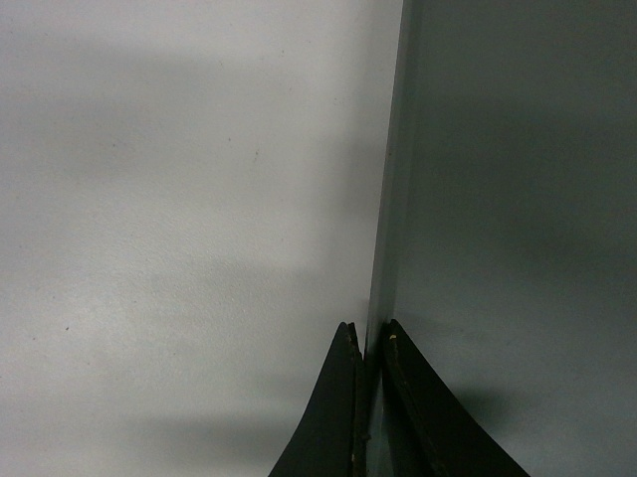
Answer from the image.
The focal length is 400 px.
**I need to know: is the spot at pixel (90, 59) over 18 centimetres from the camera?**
nope

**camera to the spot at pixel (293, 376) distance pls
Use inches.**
4.4 inches

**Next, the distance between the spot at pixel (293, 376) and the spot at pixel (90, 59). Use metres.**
0.108 metres

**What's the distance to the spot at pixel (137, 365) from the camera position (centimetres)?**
11.1 centimetres

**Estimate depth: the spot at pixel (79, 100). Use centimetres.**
11.5 centimetres

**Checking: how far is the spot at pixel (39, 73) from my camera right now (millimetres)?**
114 millimetres

